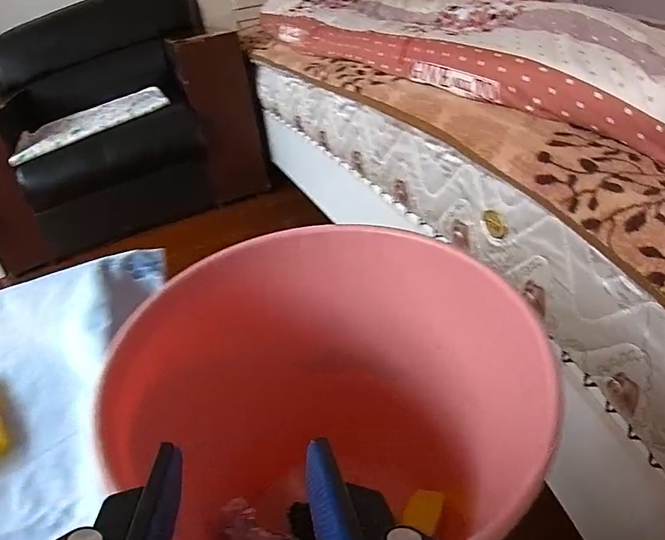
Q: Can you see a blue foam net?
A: no
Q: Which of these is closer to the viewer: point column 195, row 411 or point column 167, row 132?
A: point column 195, row 411
